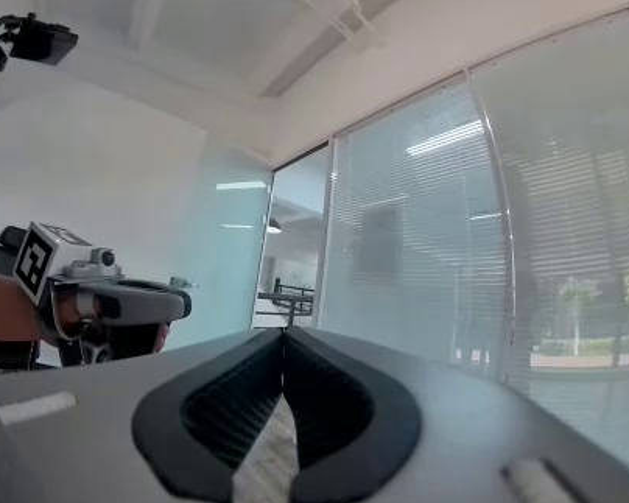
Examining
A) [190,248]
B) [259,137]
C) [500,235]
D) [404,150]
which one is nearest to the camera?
[500,235]

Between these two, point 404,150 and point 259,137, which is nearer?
point 404,150

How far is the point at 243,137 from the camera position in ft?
6.515

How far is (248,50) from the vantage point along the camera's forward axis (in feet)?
5.469

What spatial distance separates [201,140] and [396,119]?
57.75 inches

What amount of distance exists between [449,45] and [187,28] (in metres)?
2.113

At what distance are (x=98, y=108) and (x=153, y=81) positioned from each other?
56.7 centimetres

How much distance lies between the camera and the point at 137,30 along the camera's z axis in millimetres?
1134

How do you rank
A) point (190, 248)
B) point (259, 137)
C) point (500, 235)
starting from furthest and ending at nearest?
point (259, 137), point (190, 248), point (500, 235)

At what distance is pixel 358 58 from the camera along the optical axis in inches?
58.05

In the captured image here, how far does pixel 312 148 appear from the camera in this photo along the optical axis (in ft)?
5.760

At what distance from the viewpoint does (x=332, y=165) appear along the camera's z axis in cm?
155.7

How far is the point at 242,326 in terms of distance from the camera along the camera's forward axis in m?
1.943

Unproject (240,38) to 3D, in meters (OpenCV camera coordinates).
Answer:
(-0.627, -1.898, 1.533)

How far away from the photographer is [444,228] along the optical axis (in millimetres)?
997

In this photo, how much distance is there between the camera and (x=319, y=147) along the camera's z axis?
1.711 m

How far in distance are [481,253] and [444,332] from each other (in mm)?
354

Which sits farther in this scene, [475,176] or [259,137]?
[259,137]

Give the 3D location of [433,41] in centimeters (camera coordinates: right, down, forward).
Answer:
(76.3, -121.2, 102.1)

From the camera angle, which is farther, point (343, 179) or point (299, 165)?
point (299, 165)

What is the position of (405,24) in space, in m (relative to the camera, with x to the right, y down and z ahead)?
(0.699, -1.544, 1.167)

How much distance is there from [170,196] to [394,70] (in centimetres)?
178.2

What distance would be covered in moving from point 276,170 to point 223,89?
3.196 ft
